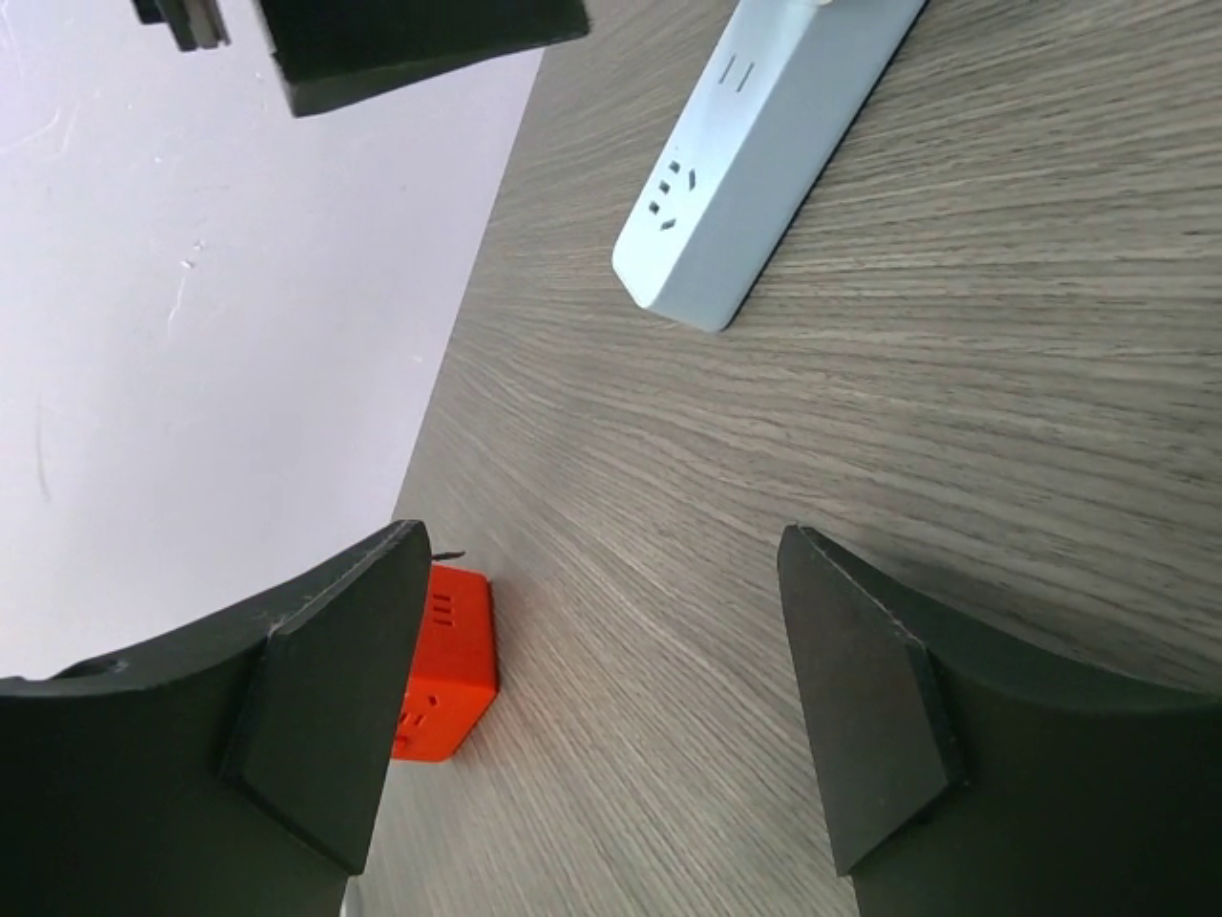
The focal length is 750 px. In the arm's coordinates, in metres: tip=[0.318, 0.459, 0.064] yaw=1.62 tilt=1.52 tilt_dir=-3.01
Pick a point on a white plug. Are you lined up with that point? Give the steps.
White plug: pixel (791, 75)
Spot straight below the gripper: (780, 600)
Error right in the image: about 0.056 m
Error up in the image: about 0.106 m
Image right, in the arm's axes = (cos(yaw), sin(yaw)) = (cos(1.62), sin(1.62)) = (-0.049, 0.999)
Image up, in the arm's axes = (-sin(yaw), cos(yaw)) = (-0.999, -0.049)
Move = error right * image right + error up * image up = 0.056 * (-0.049, 0.999) + 0.106 * (-0.999, -0.049) = (-0.109, 0.051) m
Goal = tip + move = (0.318, 0.459) + (-0.109, 0.051) = (0.209, 0.510) m
Distance to move = sqrt((-0.109)^2 + 0.051^2) = 0.120 m
Lined up (within 0.02 m)? 0.120 >= 0.02, so no
